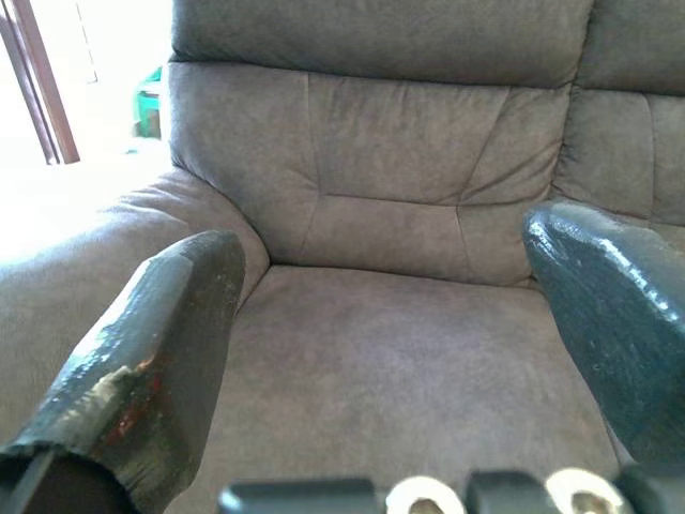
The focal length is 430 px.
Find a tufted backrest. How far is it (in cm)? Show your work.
Location: (381, 134)
Opposite edges: (171, 142), (560, 142)
Span in the image = 560 - 171 = 389 px
Physical span ~ 63.7 cm
Distance = focal length * physical span / span in the image = 430 * 63.7 / 389 = 70.4 cm
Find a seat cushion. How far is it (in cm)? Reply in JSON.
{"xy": [383, 377], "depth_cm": 48.9}
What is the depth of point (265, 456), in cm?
41.3
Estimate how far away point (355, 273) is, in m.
0.698
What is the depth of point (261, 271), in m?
0.706
